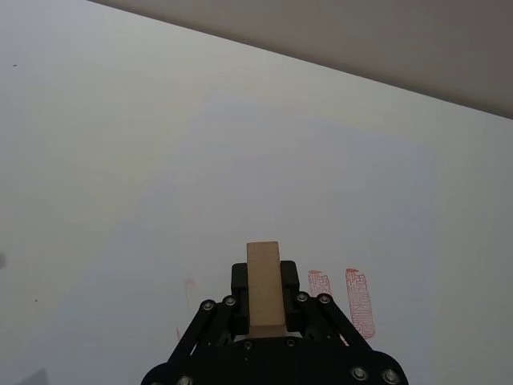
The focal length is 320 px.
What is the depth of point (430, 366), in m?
0.175
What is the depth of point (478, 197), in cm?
21.5
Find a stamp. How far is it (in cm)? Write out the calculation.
Pixel: (361, 308)
Endpoints: (349, 305), (370, 302)
Apparent size = sqrt((370 - 349)^2 + (305 - 302)^2) = 21 px
Physical size ≈ 1.3 cm
Distance from the camera = focal length * physical size / apparent size = 320 * 1.3 / 21 = 19.8 cm
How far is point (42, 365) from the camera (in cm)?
17.8
